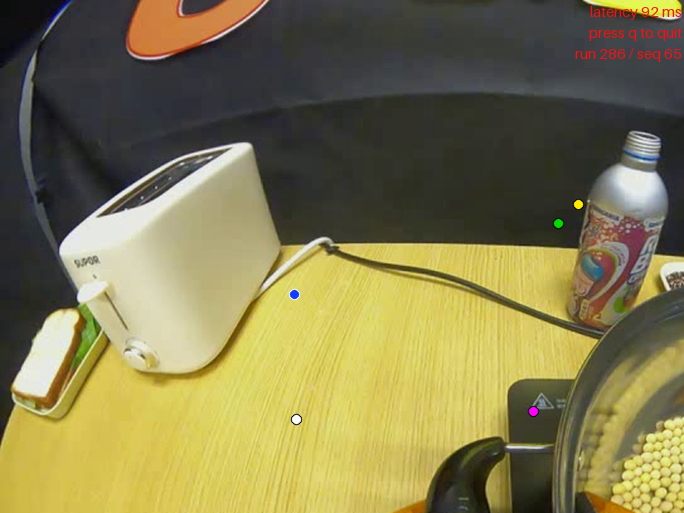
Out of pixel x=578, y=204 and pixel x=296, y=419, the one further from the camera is pixel x=578, y=204.
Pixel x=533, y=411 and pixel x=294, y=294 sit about 27.9 centimeters from each other.
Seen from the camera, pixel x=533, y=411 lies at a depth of 18.5 centimeters.
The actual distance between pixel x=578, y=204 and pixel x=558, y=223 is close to 4.2 centimeters.
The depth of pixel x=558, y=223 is 49.7 centimeters.
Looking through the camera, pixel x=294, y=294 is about 41.4 centimeters away.
